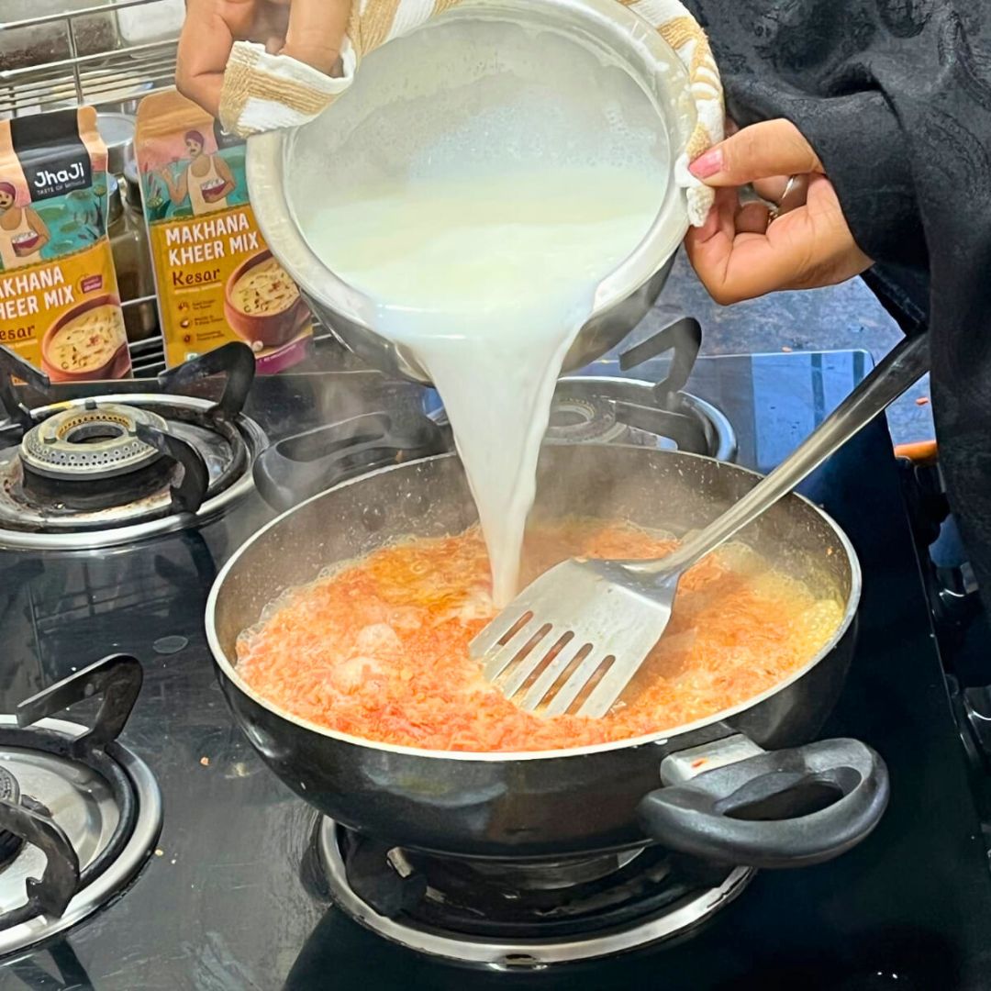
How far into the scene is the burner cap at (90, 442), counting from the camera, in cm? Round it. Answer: 107cm
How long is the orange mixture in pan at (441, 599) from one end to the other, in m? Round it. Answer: 0.26m
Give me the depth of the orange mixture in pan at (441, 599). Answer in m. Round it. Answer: 0.92m
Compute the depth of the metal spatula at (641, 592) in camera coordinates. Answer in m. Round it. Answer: 0.86m
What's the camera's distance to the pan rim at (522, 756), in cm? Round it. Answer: 70cm
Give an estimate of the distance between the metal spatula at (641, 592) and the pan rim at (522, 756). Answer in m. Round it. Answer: 0.17m
